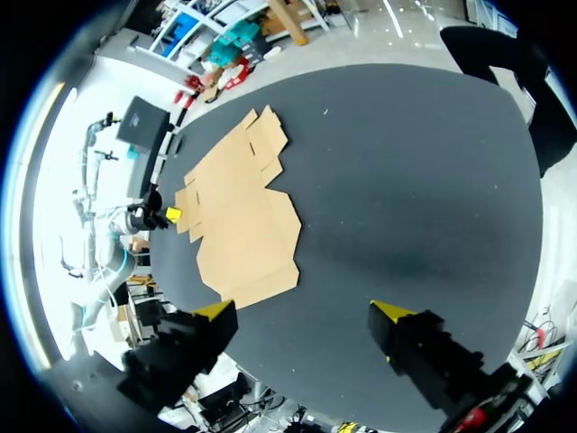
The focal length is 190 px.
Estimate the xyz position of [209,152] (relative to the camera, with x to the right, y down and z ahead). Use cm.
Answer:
(-26.1, -22.2, 45.4)

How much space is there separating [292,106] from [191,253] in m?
0.44

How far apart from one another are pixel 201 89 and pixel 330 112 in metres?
3.49

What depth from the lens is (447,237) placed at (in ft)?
0.62

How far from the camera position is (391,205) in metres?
0.23

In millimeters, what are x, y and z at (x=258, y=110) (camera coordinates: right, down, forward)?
(-105, -289, 376)

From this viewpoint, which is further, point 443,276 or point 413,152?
point 413,152

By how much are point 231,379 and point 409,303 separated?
213.6 cm

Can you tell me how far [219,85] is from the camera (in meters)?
1.77

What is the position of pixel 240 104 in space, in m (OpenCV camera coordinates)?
(-0.173, -0.356, 0.420)

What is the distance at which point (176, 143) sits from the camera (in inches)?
23.77

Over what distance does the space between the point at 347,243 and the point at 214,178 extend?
1.191 feet

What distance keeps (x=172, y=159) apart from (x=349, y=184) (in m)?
0.76

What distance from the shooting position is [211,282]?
400 mm

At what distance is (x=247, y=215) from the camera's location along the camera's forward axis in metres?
0.35

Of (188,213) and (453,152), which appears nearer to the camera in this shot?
(453,152)

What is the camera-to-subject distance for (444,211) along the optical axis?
0.19 m

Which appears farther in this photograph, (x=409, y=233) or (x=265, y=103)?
(x=265, y=103)

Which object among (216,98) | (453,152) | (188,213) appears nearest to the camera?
(453,152)

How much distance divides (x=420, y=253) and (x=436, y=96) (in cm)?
25.8

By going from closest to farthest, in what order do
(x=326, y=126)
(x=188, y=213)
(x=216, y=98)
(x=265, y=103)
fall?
(x=326, y=126), (x=265, y=103), (x=188, y=213), (x=216, y=98)

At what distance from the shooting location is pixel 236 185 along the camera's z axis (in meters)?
0.38

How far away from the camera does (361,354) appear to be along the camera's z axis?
227mm
